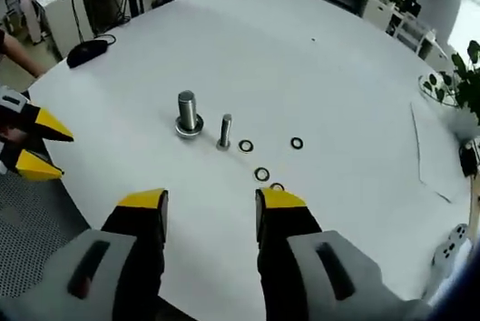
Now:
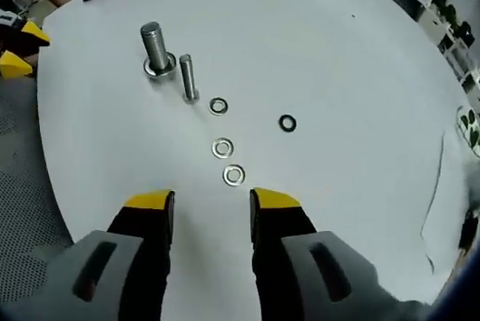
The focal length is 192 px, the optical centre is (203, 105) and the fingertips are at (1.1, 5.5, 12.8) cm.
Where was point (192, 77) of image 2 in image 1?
[229, 131]
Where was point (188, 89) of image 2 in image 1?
[223, 140]
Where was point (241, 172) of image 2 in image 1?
[281, 187]
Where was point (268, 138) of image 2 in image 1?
[287, 158]
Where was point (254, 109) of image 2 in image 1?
[270, 140]
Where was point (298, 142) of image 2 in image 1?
[308, 155]
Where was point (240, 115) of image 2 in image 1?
[263, 148]
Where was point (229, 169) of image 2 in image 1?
[272, 188]
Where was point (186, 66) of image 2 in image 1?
[227, 124]
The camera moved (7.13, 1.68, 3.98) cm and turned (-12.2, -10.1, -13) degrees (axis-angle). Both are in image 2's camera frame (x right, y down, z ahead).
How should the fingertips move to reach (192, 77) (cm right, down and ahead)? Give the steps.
In image 1: (229, 131)
Lens distortion: small
Without the rotation = (229, 131) rotated by (12.2, 10.1, 13) degrees = (262, 100)
Disparity in x = 262 - 192 = 70 px
Pixels from centre = 262 - 203 = 59 px
Depth = (focal length * move right - pixels from centre * move ahead) / disparity = (192 * 7.13 - 59 * 3.98) / 70 = (1368.96 - 234.82) / 70 = 1134.14 / 70 = 16.2 cm
Right of the camera = (x - centre x) * depth / focal length = (192 - 203) * 16.2 / 192 = -0.9 cm
Down from the camera = (y - centre y) * depth / focal length = (77 - 105) * 16.2 / 192 = -2.4 cm
From the fingertips = (right, down, depth) - fingertips = (-0.9, -2.4, 16.2) - (1.1, 5.5, 12.8) = (-2.0, -7.9, 3.4) cm
Between the fingers? no
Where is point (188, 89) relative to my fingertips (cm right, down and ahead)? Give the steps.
In image 1: (223, 140)
Lens distortion: small
Without the rotation = (223, 140) rotated by (12.2, 10.1, 13) degrees = (253, 107)
Disparity in x = 253 - 188 = 65 px
Pixels from centre = 253 - 203 = 50 px
Depth = (focal length * move right - pixels from centre * move ahead) / disparity = (192 * 7.13 - 50 * 3.98) / 65 = (1368.96 - 199) / 65 = 1169.96 / 65 = 18.0 cm
Right of the camera = (x - centre x) * depth / focal length = (188 - 203) * 18.0 / 192 = -1.4 cm
Down from the camera = (y - centre y) * depth / focal length = (89 - 105) * 18.0 / 192 = -1.5 cm
From the fingertips = (right, down, depth) - fingertips = (-1.4, -1.5, 18.0) - (1.1, 5.5, 12.8) = (-2.5, -7.0, 5.2) cm
Between the fingers? no
